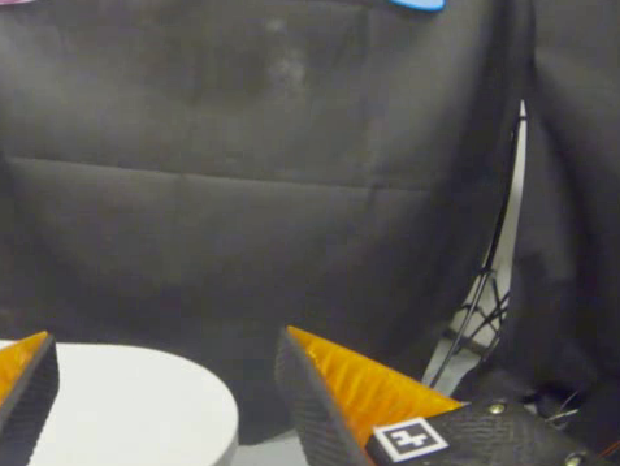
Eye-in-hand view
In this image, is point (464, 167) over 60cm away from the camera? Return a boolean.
True
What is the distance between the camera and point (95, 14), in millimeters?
Approximately 576mm
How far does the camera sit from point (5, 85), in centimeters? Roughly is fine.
Approximately 56cm
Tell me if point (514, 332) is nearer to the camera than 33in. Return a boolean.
False
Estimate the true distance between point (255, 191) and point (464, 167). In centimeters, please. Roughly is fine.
Approximately 46cm
